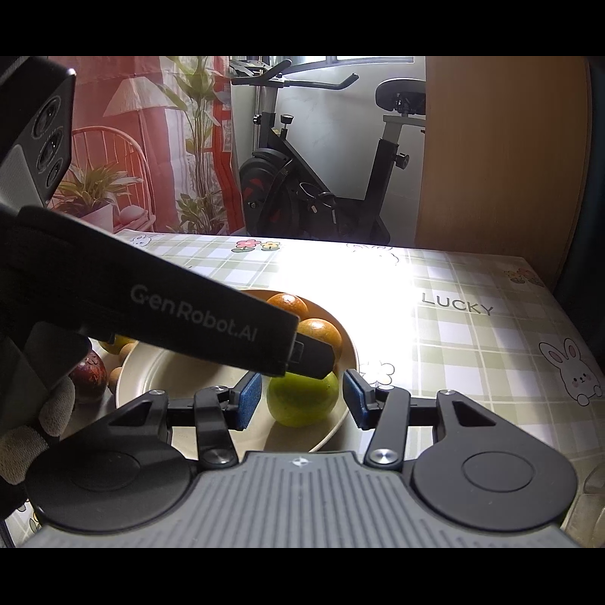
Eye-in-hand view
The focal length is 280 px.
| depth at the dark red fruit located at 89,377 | 18 cm |
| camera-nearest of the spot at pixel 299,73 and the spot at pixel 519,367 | the spot at pixel 519,367 |
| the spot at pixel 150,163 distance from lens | 71 cm |
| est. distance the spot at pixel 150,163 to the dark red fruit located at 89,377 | 78 cm |
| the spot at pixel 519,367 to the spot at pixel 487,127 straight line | 39 cm |
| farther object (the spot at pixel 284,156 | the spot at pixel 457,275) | the spot at pixel 284,156 |
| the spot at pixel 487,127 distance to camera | 33 cm |
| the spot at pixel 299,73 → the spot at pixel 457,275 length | 134 cm |
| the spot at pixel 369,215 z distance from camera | 95 cm |
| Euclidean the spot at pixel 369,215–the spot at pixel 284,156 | 45 cm |
